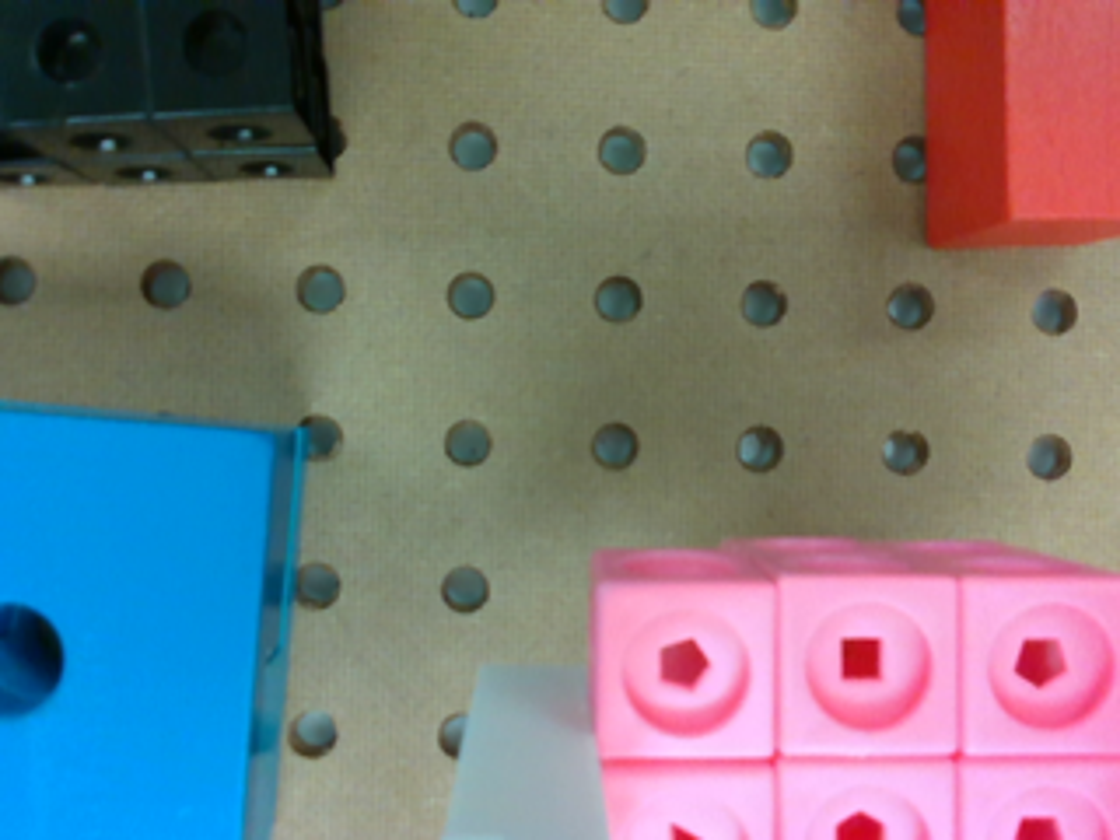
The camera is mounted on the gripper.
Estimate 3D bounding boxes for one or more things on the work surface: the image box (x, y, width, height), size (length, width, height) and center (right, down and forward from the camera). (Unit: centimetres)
black cube block: [77, 154, 133, 32], [1.8, 0.2, 1.8], [-6.6, -3.9, 17.2] cm
black cube block: [196, 147, 136, 35], [1.8, 0.2, 1.8], [-4.7, -4.0, 17.3] cm

